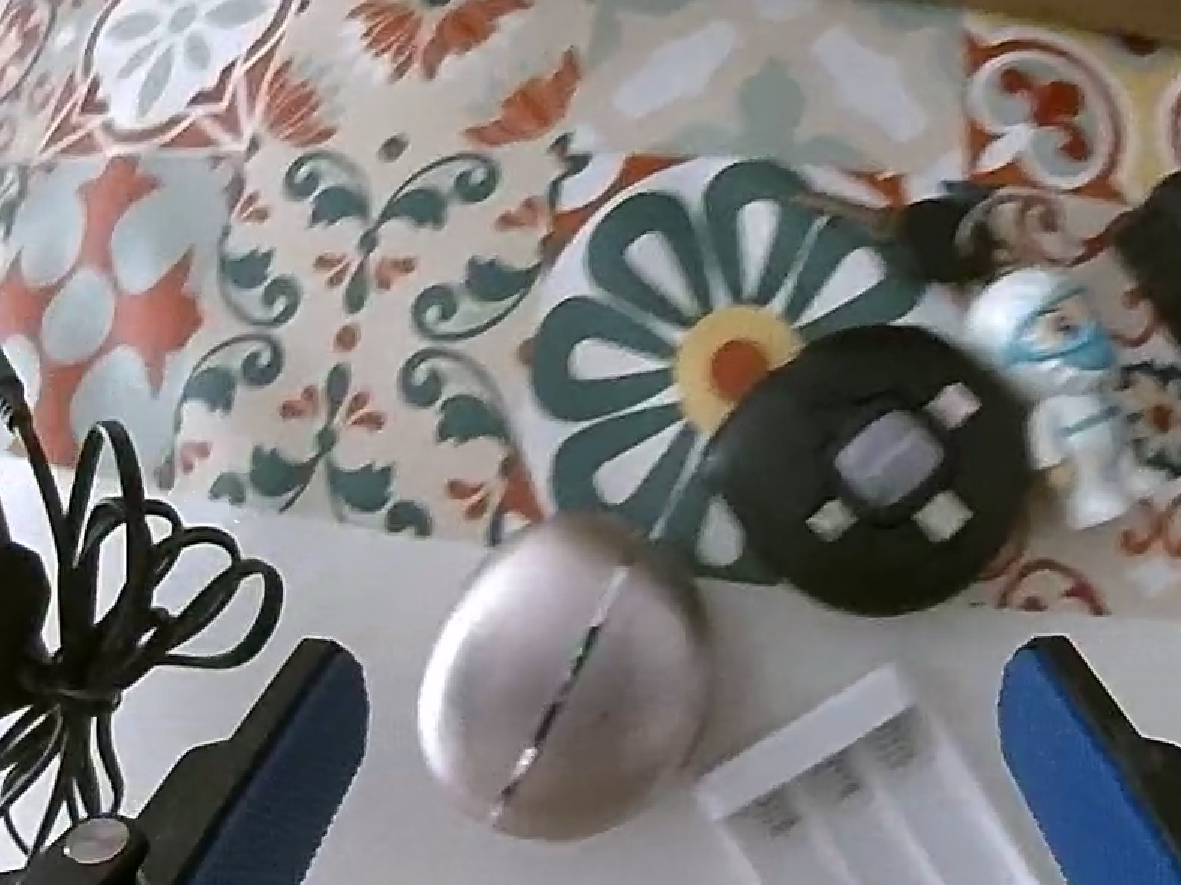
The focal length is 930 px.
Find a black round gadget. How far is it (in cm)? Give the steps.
Position in the image: (877, 470)
Opposite edges: (768, 376), (990, 561)
Span in the image = √((990 - 768)² + (561 - 376)²) = 289 px
Real span ≈ 5.2 cm
Depth = focal length × real span / span in the image = 930 × 5.2 / 289 = 16.7 cm
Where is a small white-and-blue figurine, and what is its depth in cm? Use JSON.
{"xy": [1036, 328], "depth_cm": 16.1}
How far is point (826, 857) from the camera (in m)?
0.161
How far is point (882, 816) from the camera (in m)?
0.162
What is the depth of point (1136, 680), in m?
0.167
